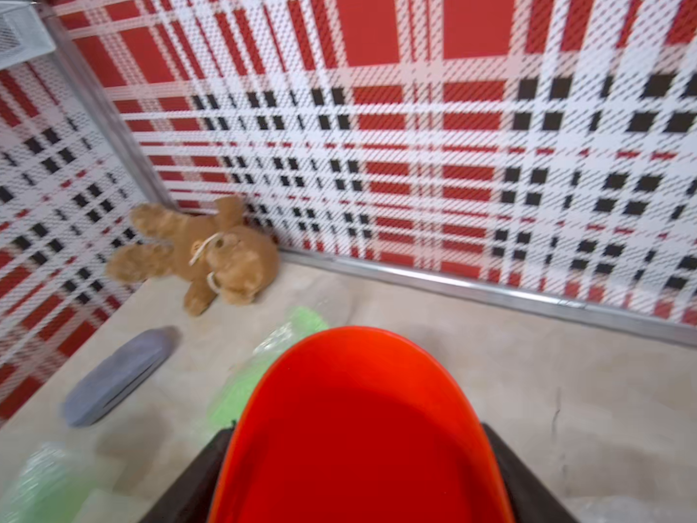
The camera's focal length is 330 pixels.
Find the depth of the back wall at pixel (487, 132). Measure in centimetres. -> About 39.2 centimetres.
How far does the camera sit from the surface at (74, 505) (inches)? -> About 14.1 inches.
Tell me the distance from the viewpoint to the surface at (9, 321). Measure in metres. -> About 0.551 metres.
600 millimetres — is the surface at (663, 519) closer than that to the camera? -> Yep.
